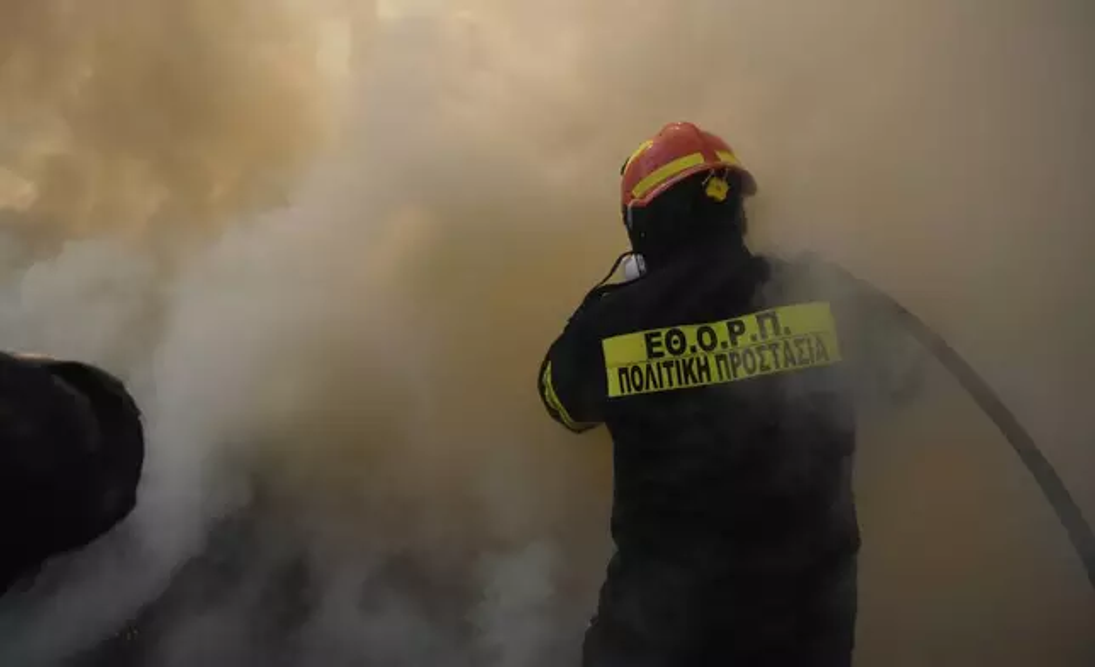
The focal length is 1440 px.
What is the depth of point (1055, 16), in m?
3.069
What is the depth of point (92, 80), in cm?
309.6
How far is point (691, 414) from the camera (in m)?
2.544
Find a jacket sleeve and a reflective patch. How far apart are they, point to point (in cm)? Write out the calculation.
Jacket sleeve: at (575, 375), depth ≈ 268.3 cm
Reflective patch: at (721, 351), depth ≈ 253.9 cm
Gap in the image plane ≈ 26.0 cm
Depth gap = 268.3 - 253.9 = 14.4 cm
Straight-line distance = sqrt(gap in the image plane^2 + depth gap^2) = sqrt(26.0^2 + 14.4^2) = 29.7 cm
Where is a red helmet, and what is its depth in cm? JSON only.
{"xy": [677, 162], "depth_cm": 268.2}
